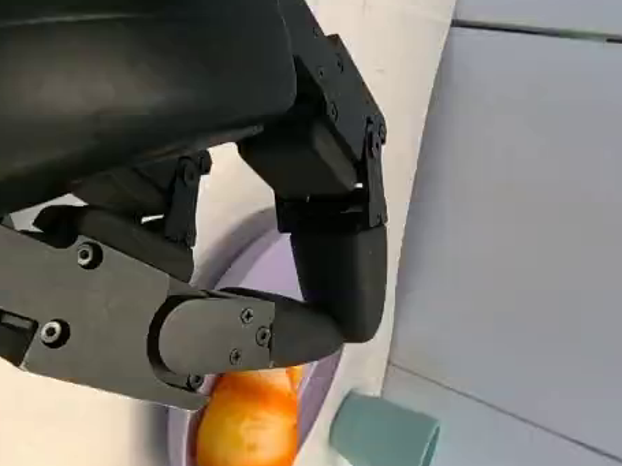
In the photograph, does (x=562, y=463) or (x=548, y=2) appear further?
(x=562, y=463)

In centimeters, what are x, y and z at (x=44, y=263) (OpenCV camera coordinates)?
(-4.1, 0.5, 8.2)

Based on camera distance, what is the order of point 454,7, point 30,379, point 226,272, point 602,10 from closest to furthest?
point 30,379 < point 226,272 < point 602,10 < point 454,7

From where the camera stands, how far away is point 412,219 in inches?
24.61

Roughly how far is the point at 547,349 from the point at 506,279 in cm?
8.4

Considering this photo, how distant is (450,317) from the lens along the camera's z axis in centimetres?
62.1

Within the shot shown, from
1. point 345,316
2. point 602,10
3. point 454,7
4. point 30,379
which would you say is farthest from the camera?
point 454,7

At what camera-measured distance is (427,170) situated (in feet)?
1.98

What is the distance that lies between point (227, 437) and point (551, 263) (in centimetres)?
39.0

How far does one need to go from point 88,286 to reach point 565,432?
1.996 feet

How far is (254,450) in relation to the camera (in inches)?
11.90

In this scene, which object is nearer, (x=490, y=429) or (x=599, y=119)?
(x=599, y=119)

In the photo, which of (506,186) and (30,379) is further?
(506,186)

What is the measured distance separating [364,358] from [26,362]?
534 millimetres

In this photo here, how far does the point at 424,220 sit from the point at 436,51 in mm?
186

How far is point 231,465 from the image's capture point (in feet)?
0.98

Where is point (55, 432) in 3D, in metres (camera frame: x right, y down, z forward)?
(-0.106, 0.083, 0.218)

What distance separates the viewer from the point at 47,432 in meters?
0.21

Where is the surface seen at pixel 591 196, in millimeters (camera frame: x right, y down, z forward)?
(266, -35, 513)

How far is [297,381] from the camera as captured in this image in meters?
0.35

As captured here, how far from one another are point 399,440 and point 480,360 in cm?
15.3

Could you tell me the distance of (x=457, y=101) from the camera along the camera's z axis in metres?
0.57

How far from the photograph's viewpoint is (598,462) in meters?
0.56
